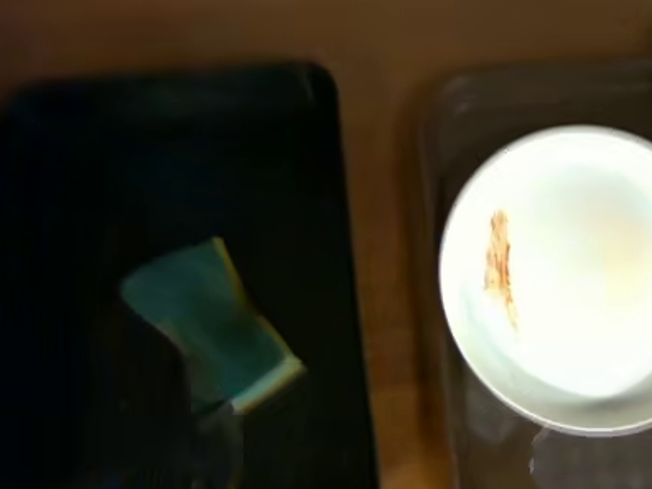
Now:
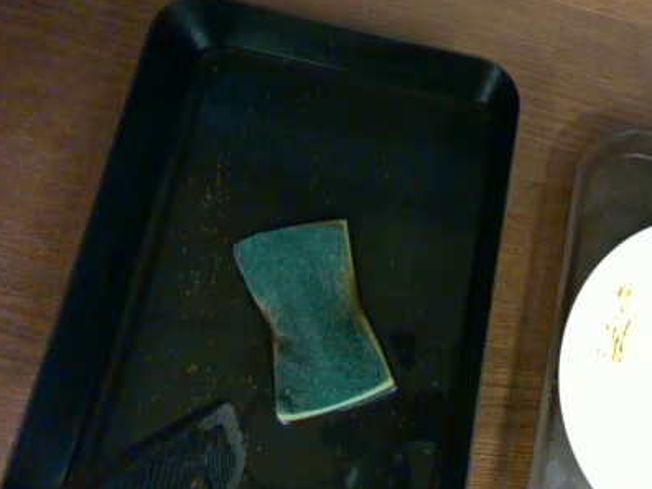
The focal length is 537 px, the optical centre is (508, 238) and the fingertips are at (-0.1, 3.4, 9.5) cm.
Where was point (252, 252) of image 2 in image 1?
[138, 286]
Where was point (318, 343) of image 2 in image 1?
[214, 347]
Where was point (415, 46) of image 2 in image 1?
[234, 71]
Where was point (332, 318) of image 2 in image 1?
[220, 323]
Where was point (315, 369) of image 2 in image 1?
[217, 370]
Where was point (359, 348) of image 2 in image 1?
[254, 342]
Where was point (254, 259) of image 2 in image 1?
[141, 291]
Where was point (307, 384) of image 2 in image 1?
[216, 385]
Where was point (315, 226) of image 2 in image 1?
[191, 249]
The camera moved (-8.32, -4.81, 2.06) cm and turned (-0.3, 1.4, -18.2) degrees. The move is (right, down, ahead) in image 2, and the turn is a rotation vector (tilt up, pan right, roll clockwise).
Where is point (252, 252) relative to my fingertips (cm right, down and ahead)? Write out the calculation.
Same point in image 1: (138, 286)
Lens distortion: small
Corrected for the turn = (138, 286) rotated by (0.3, -1.4, 18.2) degrees = (122, 162)
Shift in x = 122 - 252 = -130 px
Pixels from centre = 122 - 508 = -386 px
Depth = (focal length × move right - pixels from centre × move ahead) / shift = (537 × (-8.32) - (-386) × 2.06) / (-130) = (-4467.84 - (-795.16)) / (-130) = -3672.68 / (-130) = 28.3 cm
Right of the camera = (x - centre x) × depth / focal length = (252 - 508) × 28.3 / 537 = -13.5 cm
Down from the camera = (y - centre y) × depth / focal length = (252 - 238) × 28.3 / 537 = 0.7 cm
Offset = (right, down, depth) - fingertips = (-13.5, 0.7, 28.3) - (-0.1, 3.4, 9.5) = (-13.4, -2.7, 18.8) cm
Would closing now pinch that exact spot? no
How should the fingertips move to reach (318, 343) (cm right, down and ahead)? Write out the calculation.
Same point in image 1: (214, 347)
Lens distortion: small
Corrected for the turn = (214, 347) rotated by (0.3, -1.4, 18.2) degrees = (178, 245)
Shift in x = 178 - 318 = -140 px
Pixels from centre = 178 - 508 = -330 px
Depth = (focal length × move right - pixels from centre × move ahead) / shift = (537 × (-8.32) - (-330) × 2.06) / (-140) = (-4467.84 - (-679.8)) / (-140) = -3788.04 / (-140) = 27.1 cm
Right of the camera = (x - centre x) × depth / focal length = (318 - 508) × 27.1 / 537 = -9.6 cm
Down from the camera = (y - centre y) × depth / focal length = (343 - 238) × 27.1 / 537 = 5.3 cm
Offset = (right, down, depth) - fingertips = (-9.6, 5.3, 27.1) - (-0.1, 3.4, 9.5) = (-9.5, 1.9, 17.6) cm
Would closing now pinch that exact spot? no
